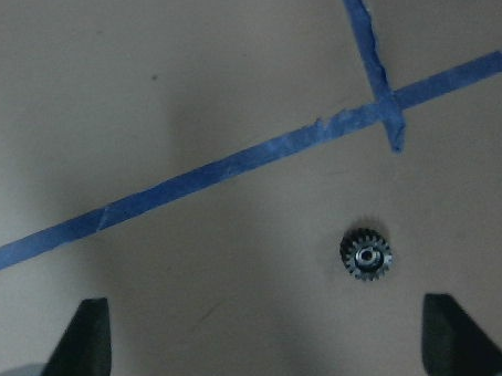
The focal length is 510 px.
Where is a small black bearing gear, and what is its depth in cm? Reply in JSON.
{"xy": [366, 253], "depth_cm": 24.0}
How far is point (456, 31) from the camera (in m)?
0.226
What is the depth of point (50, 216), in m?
0.236
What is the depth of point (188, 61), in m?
0.227
